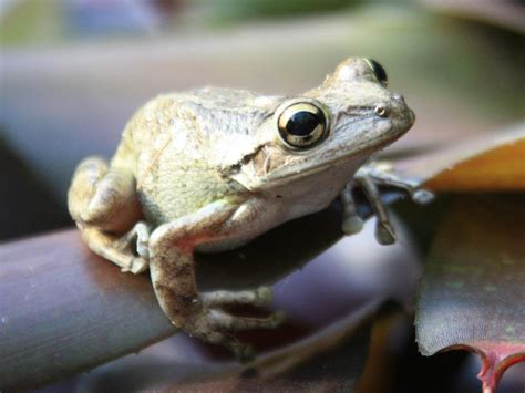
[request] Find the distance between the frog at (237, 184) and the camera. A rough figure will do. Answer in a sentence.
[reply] In this image, the depth of the frog at (237, 184) is roughly 136 mm.
